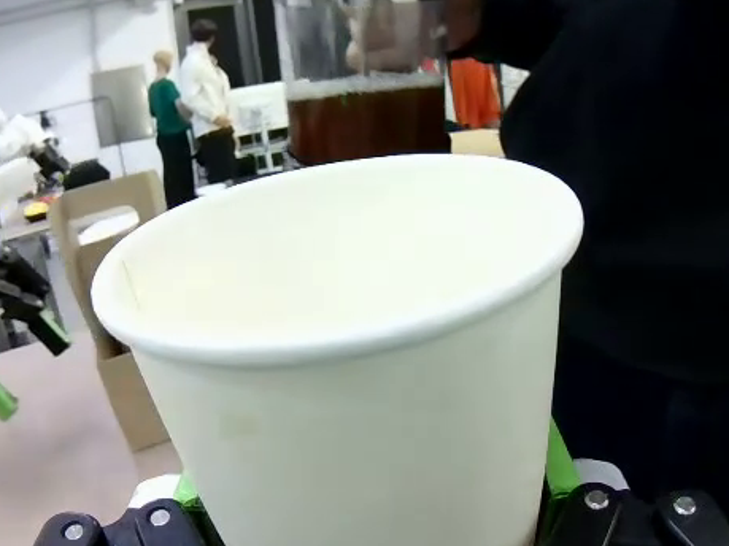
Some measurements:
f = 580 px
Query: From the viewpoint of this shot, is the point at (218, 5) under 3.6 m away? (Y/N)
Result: N
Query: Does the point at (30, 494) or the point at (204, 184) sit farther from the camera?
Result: point at (204, 184)
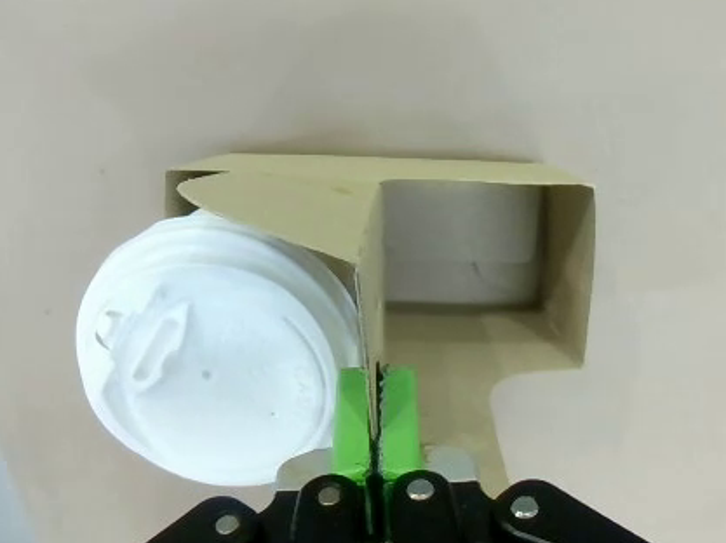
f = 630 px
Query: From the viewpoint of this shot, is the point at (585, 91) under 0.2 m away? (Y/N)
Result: N
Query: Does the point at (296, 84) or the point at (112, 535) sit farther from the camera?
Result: point at (112, 535)
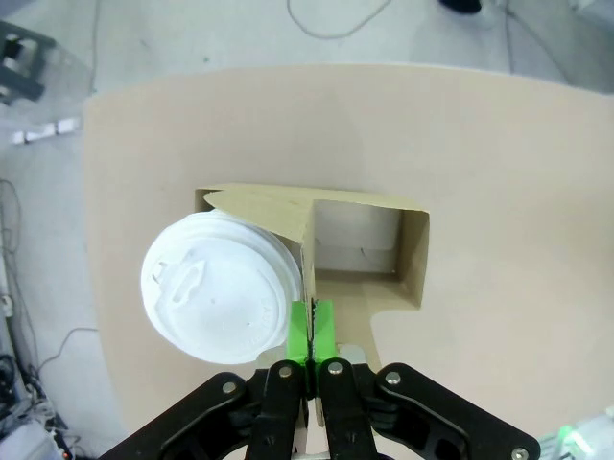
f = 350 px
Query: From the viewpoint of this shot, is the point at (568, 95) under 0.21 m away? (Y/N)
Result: N
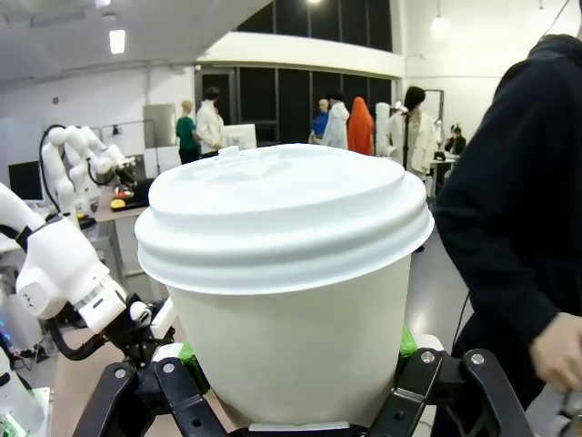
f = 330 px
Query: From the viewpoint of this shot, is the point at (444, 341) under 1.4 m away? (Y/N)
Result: N
